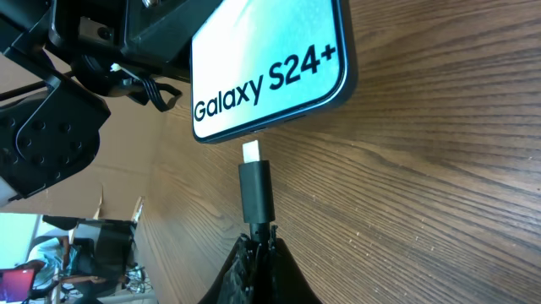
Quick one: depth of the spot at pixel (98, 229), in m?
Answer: 3.713 m
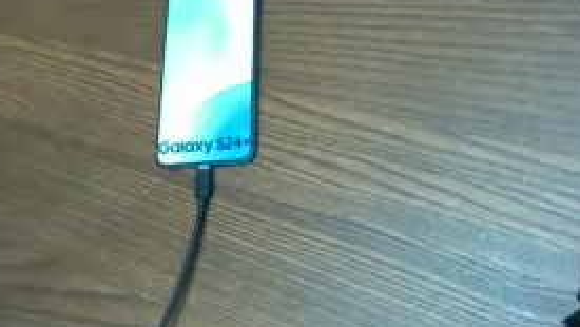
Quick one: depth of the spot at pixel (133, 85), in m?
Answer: 0.521 m
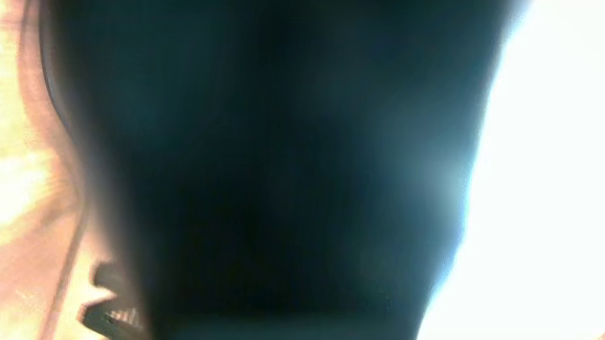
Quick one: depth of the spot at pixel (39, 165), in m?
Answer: 0.307 m
